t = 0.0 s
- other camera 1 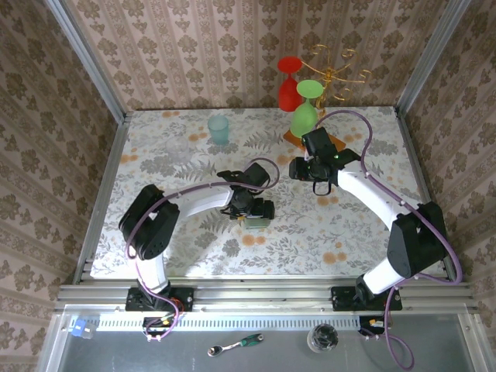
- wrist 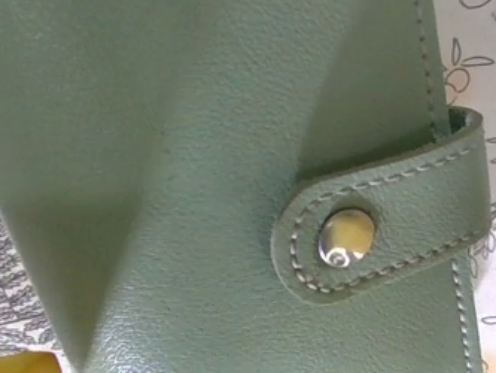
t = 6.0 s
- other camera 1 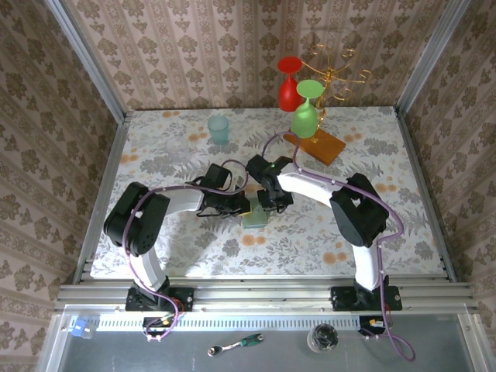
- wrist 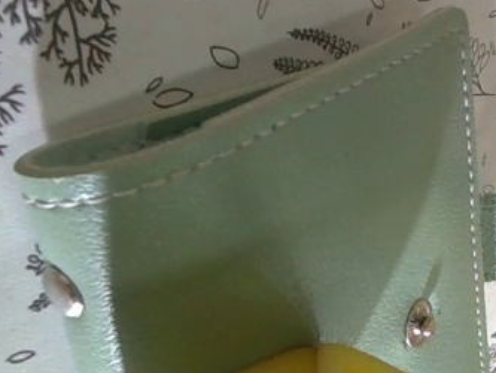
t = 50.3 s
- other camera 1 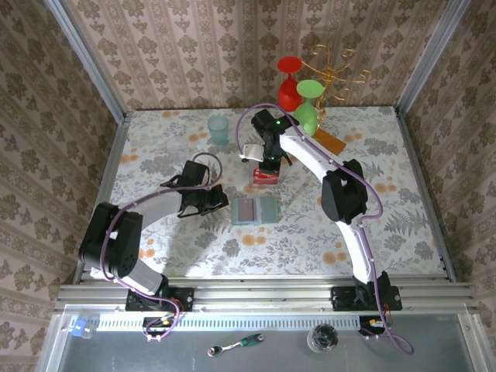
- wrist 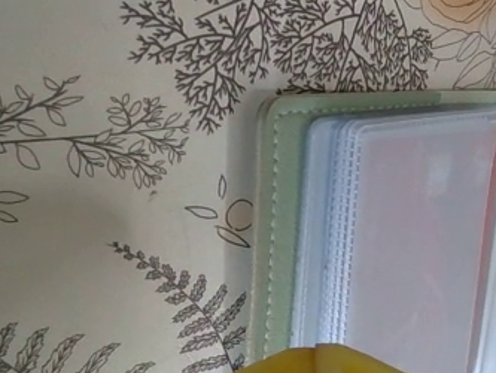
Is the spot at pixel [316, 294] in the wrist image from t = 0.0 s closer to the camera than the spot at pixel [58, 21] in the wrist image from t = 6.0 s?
no
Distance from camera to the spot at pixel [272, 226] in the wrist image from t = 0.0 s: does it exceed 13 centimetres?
no
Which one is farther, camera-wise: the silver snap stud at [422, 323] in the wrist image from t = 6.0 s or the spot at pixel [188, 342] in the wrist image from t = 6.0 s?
silver snap stud at [422, 323] in the wrist image from t = 6.0 s
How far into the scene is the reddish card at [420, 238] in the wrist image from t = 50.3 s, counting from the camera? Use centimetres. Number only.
14.2
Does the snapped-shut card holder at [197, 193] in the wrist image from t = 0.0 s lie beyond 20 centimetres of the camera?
no
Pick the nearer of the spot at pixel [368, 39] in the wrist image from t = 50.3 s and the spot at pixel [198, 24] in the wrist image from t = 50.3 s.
spot at pixel [198, 24] in the wrist image from t = 50.3 s
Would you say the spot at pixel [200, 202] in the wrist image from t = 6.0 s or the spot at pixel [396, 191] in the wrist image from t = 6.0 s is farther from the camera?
spot at pixel [396, 191] in the wrist image from t = 6.0 s
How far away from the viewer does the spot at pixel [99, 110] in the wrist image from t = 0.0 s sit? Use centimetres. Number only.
8.2
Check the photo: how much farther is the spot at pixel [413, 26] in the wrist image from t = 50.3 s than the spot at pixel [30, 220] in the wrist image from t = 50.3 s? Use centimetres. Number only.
3.4
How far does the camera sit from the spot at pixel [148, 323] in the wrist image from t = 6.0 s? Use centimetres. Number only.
7.2
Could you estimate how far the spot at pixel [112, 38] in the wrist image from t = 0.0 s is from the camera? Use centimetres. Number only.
7.9
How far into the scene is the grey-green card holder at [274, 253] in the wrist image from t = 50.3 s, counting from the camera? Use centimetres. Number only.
12.8
